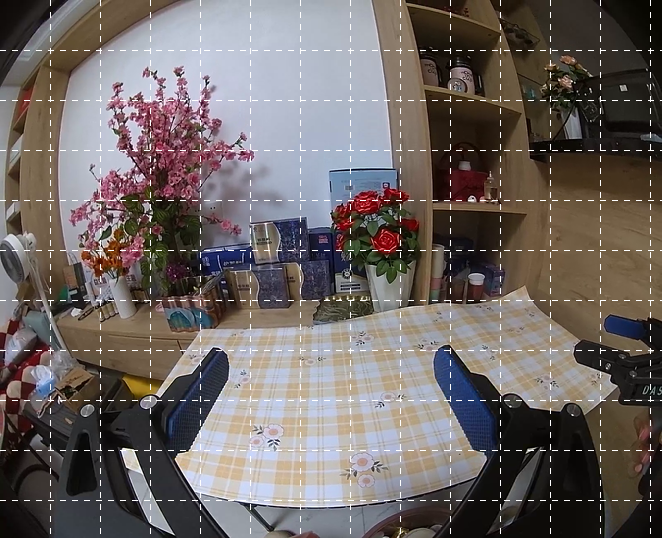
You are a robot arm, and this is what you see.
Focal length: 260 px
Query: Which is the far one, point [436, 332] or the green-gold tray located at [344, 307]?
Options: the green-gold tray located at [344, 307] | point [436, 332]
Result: the green-gold tray located at [344, 307]
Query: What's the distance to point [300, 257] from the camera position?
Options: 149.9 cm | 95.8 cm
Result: 95.8 cm
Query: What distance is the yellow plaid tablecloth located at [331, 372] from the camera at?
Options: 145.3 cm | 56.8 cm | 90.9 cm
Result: 56.8 cm
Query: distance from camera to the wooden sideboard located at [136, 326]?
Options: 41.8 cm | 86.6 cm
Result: 86.6 cm
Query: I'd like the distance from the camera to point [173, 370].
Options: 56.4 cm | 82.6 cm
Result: 56.4 cm
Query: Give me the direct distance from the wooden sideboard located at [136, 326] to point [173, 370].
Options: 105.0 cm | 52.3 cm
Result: 52.3 cm
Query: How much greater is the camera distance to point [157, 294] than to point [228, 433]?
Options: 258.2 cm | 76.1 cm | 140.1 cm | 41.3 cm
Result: 76.1 cm
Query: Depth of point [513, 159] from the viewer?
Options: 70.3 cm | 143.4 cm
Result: 70.3 cm
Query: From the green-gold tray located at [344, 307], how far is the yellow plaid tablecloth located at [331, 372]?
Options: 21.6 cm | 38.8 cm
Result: 38.8 cm
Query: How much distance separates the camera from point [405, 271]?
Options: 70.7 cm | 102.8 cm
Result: 70.7 cm
